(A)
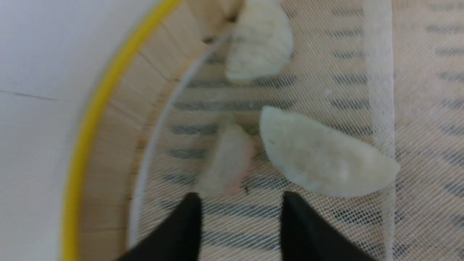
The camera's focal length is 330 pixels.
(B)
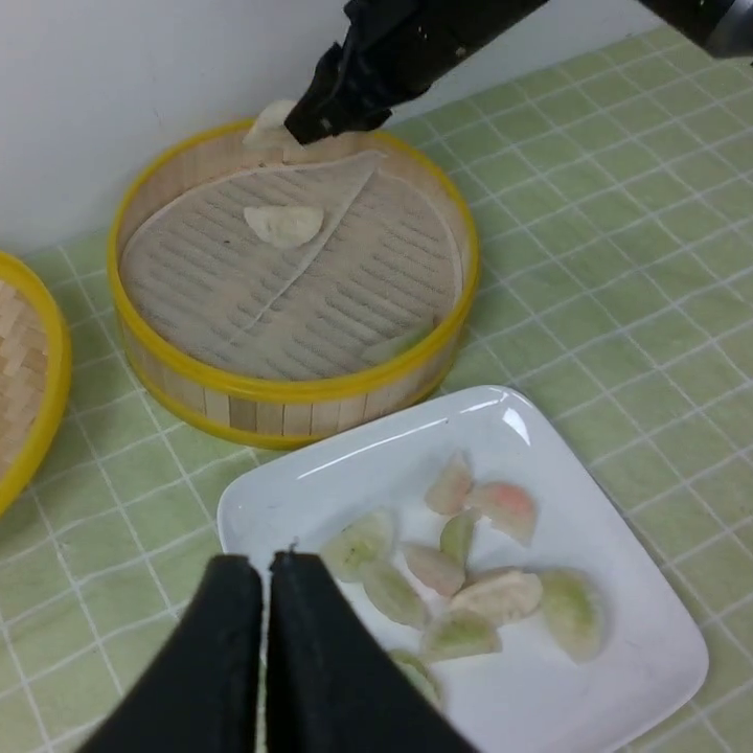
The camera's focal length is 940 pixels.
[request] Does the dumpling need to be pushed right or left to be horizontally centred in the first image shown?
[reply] left
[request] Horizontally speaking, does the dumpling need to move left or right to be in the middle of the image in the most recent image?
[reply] left
